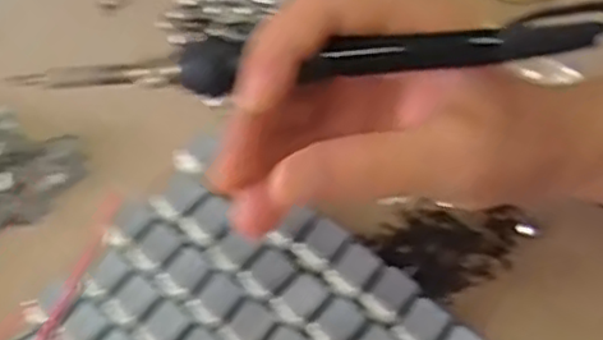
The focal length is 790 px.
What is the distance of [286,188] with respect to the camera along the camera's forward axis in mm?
257

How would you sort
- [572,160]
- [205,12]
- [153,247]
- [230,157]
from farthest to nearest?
[205,12] → [153,247] → [572,160] → [230,157]

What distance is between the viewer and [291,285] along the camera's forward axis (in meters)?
0.369

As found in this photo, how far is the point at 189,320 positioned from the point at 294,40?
0.517 feet

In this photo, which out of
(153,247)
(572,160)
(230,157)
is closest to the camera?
(230,157)

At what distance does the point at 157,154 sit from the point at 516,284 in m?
0.187

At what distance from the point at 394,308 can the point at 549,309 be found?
0.078 m

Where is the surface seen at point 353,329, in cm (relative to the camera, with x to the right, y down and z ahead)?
(2.3, 7.1, 36.0)

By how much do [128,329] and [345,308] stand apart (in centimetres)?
9.9

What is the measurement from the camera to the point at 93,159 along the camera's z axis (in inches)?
16.32

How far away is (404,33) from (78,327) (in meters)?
0.200

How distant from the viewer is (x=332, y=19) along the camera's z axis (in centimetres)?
26.6

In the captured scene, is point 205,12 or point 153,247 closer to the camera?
point 153,247

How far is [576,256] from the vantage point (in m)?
0.391

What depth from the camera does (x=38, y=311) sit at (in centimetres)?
36.7

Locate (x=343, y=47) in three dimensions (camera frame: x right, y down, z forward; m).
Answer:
(0.014, -0.042, 0.271)

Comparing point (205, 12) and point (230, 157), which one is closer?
point (230, 157)

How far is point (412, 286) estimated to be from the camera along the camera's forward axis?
369mm

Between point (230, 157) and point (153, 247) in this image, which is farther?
point (153, 247)

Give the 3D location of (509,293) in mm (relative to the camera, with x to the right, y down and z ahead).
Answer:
(98, 58, 382)

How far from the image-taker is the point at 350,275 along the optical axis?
1.215 ft

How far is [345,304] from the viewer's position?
0.365 meters

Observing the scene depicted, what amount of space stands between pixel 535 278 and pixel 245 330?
0.141 metres
